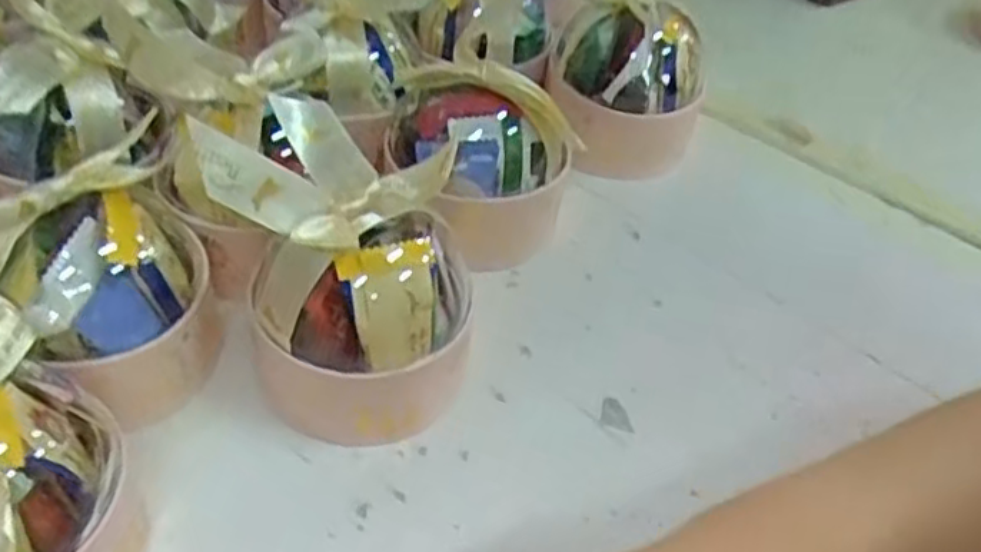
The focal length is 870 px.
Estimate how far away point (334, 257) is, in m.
0.280
